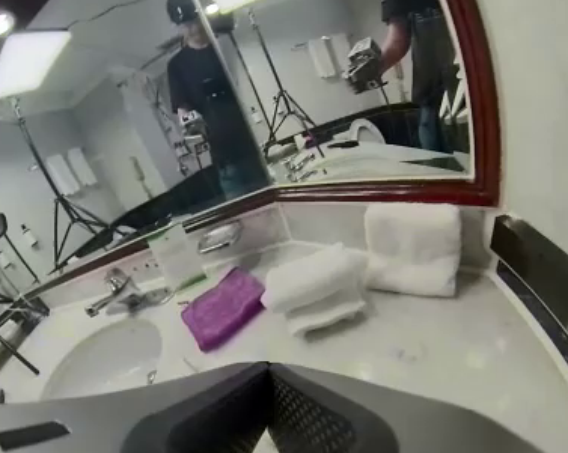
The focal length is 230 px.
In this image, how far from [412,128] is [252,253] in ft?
6.923

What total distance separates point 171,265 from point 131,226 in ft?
6.576

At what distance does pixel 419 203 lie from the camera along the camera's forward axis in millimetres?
272

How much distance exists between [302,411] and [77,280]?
0.948m

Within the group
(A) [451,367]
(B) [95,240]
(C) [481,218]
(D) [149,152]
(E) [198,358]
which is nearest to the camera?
(A) [451,367]

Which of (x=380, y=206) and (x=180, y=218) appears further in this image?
(x=180, y=218)

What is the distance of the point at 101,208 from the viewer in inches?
69.72

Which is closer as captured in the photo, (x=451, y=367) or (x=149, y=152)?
(x=451, y=367)

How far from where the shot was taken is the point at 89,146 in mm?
1751

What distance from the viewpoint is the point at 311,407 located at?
74mm

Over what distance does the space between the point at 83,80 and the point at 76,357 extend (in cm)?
229.6

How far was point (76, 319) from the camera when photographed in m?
0.568

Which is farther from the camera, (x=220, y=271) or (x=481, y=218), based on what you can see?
(x=220, y=271)

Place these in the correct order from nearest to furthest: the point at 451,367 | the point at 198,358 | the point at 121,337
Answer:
1. the point at 451,367
2. the point at 198,358
3. the point at 121,337

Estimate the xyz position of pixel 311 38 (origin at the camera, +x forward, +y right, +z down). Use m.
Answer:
(1.767, 0.265, -1.715)

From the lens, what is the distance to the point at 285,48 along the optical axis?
1805mm

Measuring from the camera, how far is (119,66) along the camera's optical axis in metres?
1.576

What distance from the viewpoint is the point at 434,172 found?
267 millimetres

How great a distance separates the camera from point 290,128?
78.52 inches

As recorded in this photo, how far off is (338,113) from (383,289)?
7.113 feet

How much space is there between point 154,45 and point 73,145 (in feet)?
3.869

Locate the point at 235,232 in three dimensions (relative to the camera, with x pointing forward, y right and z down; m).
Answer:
(0.469, -0.101, 0.012)

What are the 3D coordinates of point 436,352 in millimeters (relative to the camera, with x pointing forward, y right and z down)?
(202, 169, 134)
